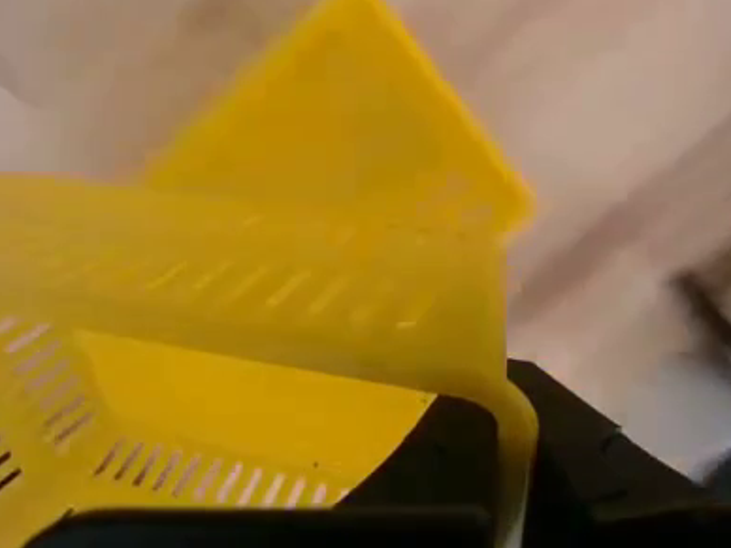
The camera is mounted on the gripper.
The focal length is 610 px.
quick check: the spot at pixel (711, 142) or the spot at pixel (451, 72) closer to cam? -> the spot at pixel (451, 72)
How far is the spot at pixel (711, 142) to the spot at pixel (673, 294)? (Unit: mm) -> 101 mm
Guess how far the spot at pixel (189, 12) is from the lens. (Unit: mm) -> 228 mm
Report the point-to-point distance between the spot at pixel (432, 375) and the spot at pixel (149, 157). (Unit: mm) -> 202 mm
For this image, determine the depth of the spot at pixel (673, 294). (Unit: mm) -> 365 mm
